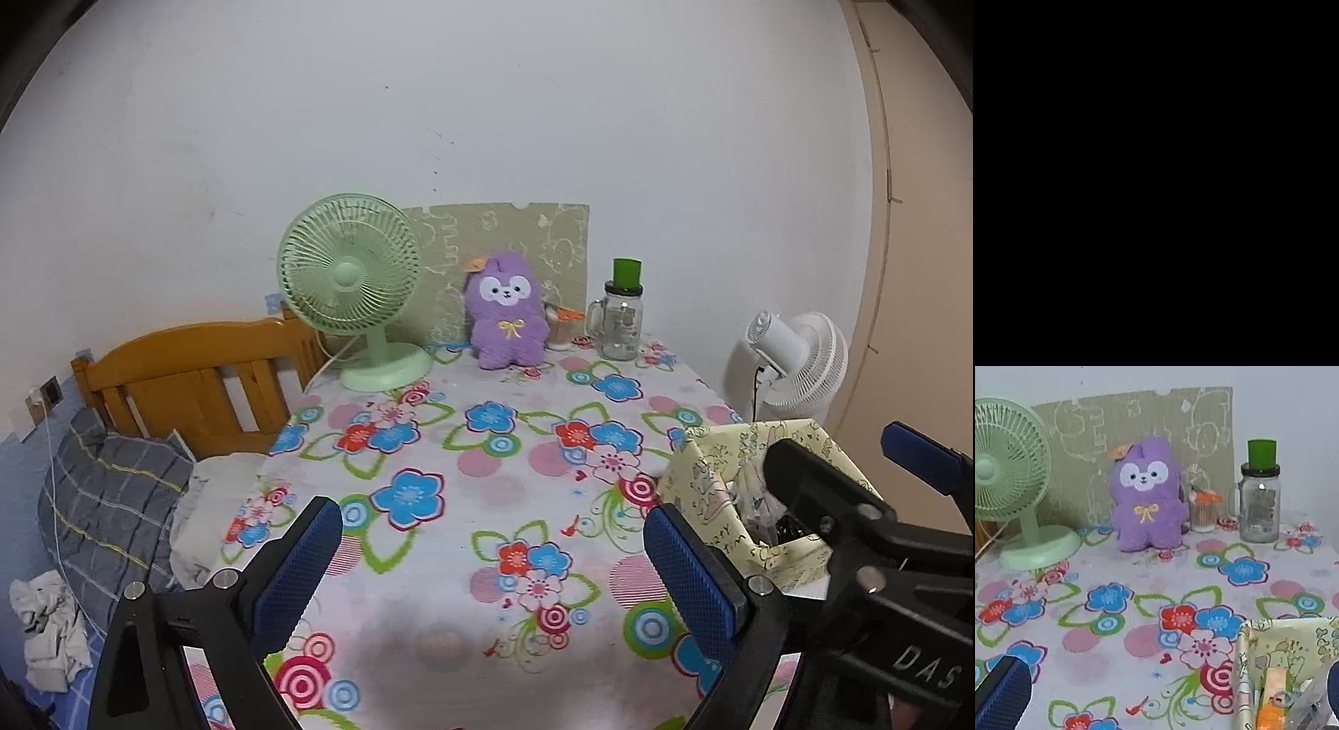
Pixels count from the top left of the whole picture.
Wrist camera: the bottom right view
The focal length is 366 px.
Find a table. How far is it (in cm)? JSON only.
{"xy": [1122, 625], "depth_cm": 48.9}
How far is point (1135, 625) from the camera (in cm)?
48.7
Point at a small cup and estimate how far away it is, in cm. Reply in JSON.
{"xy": [1204, 512], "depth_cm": 71.4}
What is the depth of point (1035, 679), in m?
0.401
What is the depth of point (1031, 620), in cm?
50.9
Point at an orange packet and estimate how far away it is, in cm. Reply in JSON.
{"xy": [1270, 708], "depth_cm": 27.4}
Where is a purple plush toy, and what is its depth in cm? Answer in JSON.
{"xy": [1147, 494], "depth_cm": 66.1}
